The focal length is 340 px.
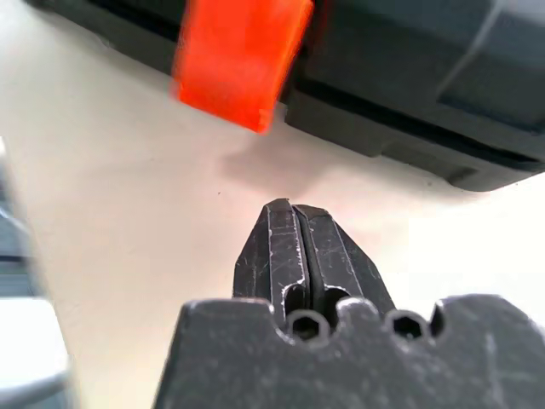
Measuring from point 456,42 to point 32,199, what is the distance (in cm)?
14.2

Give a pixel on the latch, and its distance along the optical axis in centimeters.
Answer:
(243, 54), 7.8 centimeters

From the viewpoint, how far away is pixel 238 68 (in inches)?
3.14

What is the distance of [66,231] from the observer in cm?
11.8

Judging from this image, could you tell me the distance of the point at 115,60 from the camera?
136 millimetres

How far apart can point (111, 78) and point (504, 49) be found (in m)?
0.133

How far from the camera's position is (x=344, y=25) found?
0.087 meters

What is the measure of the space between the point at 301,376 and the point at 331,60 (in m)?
0.086

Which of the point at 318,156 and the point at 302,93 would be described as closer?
the point at 302,93

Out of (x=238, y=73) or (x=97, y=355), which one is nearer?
(x=238, y=73)

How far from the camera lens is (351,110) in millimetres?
111

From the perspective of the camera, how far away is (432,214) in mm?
141

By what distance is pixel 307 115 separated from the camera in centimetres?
12.4

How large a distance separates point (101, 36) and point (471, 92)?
0.133 metres

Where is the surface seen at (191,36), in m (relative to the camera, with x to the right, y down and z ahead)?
(-0.018, -0.038, 0.078)

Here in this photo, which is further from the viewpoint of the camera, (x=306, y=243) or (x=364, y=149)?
(x=364, y=149)

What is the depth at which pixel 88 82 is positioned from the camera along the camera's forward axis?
0.133m

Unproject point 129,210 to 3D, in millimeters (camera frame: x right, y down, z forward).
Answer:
(-50, 3, 122)
